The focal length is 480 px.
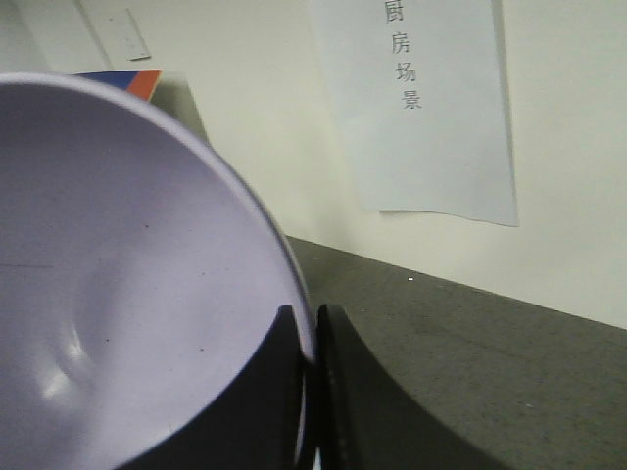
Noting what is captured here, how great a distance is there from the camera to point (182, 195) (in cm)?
13.8

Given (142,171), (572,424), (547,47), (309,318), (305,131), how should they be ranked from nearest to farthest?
1. (309,318)
2. (142,171)
3. (547,47)
4. (572,424)
5. (305,131)

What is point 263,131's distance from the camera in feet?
2.600

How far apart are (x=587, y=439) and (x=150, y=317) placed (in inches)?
17.74

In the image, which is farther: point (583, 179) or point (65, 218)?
point (583, 179)

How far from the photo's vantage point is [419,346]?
60.2 cm

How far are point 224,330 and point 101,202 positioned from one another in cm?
5.4

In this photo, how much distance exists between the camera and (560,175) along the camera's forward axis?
492 millimetres

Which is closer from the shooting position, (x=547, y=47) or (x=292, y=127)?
(x=547, y=47)

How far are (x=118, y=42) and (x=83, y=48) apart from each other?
0.163 m

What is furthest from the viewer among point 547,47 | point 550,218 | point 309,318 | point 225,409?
point 550,218

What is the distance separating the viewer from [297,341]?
0.314 feet

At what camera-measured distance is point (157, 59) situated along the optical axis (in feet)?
2.931

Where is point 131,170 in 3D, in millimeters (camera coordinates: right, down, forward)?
(-52, -16, 136)

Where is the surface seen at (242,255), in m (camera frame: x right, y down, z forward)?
(-0.021, 0.008, 0.139)

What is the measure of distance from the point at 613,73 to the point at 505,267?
0.271 m

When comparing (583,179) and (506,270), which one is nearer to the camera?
(583,179)

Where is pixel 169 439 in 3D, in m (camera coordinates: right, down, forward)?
(-0.019, 0.028, 0.064)

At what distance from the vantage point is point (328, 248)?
855 millimetres

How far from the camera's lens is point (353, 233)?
2.574 feet

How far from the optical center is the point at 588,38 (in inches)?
16.01

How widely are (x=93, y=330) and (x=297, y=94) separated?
22.68 inches

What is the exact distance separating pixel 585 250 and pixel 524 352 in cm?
13.2
